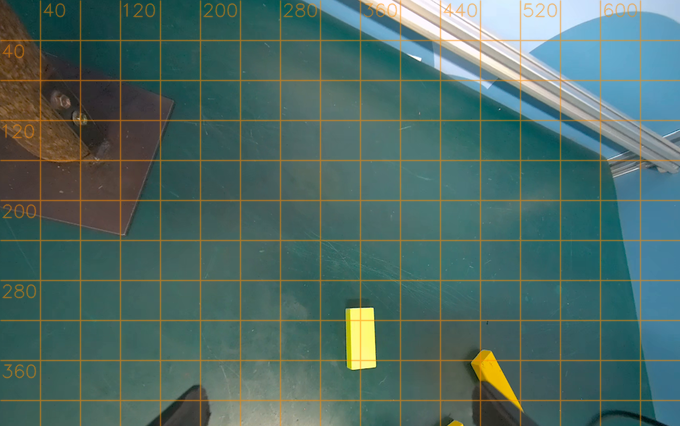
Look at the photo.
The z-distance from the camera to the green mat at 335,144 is 13.4 in.
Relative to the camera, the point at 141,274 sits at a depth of 9.3 in.
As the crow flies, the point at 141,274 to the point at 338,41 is 14.0 in.
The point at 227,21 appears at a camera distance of 12.9 in.
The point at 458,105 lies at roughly 17.5 in from the camera.
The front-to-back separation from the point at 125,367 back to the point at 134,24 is 2.9 in.
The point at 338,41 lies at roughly 15.1 in from the camera.
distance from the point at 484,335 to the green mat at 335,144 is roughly 12.3 in
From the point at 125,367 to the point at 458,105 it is 20.5 in.
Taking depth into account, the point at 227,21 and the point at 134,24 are 3.7 in apart.
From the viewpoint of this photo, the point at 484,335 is 14.0 in away.
